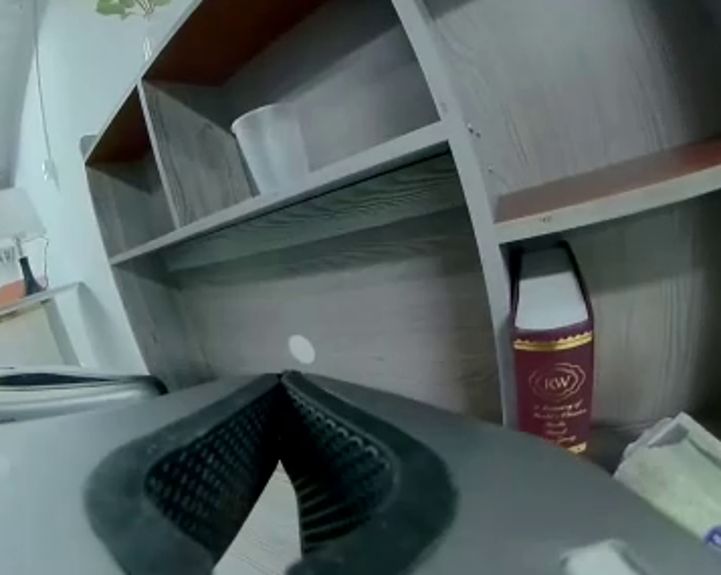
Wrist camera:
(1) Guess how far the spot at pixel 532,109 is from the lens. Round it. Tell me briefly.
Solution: Estimated at 24 cm.
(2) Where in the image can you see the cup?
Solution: 271,146
